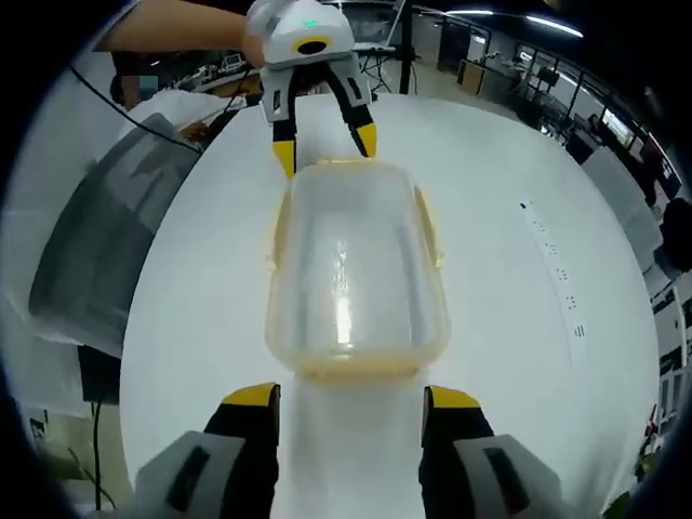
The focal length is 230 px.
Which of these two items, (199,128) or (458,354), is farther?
(199,128)

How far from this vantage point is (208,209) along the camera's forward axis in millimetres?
280

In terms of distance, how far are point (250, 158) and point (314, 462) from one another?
0.438 m

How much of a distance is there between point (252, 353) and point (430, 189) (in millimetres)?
291

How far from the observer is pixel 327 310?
20.2cm

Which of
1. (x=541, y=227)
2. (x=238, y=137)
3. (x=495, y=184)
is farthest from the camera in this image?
(x=238, y=137)

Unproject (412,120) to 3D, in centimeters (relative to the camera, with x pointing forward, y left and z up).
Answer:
(39.9, -14.2, 34.2)

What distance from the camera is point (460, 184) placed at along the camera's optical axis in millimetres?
289

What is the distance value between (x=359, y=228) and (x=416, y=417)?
0.643 feet

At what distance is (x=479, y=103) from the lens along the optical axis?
248.0 centimetres

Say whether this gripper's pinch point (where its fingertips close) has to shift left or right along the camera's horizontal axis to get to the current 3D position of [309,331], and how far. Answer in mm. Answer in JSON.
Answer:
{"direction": "left", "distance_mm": 44}

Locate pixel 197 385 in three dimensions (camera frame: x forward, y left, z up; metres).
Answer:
(0.168, 0.147, -0.106)

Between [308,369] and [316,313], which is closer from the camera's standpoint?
[308,369]

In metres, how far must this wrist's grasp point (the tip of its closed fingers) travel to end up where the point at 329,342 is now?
0.067

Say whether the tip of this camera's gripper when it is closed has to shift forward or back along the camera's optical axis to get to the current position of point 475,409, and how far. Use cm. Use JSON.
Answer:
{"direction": "back", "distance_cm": 5.8}

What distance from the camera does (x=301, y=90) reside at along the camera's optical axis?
184mm

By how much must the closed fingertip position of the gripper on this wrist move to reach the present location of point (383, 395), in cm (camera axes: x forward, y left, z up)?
(4.1, -1.8, -4.2)

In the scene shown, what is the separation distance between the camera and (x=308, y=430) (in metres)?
0.155

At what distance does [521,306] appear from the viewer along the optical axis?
0.198 m

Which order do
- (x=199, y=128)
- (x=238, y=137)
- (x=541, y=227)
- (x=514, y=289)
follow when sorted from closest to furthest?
(x=514, y=289) < (x=541, y=227) < (x=238, y=137) < (x=199, y=128)

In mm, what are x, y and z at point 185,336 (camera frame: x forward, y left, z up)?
(192, 172, -64)

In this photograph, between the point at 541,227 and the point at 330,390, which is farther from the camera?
the point at 541,227

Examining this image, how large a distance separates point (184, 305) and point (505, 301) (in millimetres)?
355

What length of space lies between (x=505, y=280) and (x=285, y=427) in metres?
0.267

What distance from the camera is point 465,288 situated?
0.696 ft

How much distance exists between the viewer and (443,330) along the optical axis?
192 mm

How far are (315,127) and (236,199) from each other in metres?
0.234
